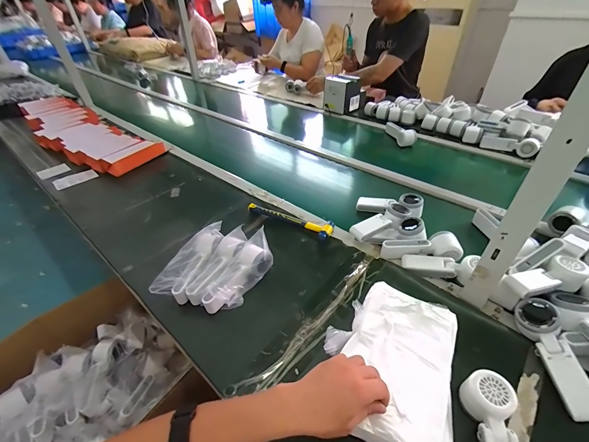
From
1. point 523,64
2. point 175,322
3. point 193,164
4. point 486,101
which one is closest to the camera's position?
point 175,322

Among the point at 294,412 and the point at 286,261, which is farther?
the point at 286,261

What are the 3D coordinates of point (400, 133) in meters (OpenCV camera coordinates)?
(0.408, -0.336, 1.090)

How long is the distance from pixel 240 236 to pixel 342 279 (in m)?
0.239

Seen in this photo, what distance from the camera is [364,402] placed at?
1.072 ft

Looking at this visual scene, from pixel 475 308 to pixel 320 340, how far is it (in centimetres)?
30.2

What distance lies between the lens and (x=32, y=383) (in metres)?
0.628

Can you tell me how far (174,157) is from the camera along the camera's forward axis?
105.2cm

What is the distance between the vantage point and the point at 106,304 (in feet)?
2.531

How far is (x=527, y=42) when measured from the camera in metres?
1.840

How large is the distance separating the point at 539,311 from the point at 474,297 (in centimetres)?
9.0

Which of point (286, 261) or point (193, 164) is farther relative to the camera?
point (193, 164)

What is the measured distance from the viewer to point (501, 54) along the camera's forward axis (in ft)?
6.376

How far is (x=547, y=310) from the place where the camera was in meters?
0.462

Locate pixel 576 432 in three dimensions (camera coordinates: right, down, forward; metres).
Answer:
(0.386, 0.290, 0.388)

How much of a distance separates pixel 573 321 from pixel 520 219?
8.76 inches

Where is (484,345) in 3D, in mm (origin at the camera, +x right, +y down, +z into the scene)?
(325, 213, 484)

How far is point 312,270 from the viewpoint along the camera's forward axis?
2.076ft

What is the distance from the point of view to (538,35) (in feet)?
5.871

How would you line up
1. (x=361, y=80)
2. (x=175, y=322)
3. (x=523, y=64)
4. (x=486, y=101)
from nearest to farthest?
1. (x=175, y=322)
2. (x=361, y=80)
3. (x=523, y=64)
4. (x=486, y=101)

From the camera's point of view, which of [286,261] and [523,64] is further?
[523,64]

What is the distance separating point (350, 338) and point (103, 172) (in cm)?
98.8

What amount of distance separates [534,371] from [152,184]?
3.464 feet
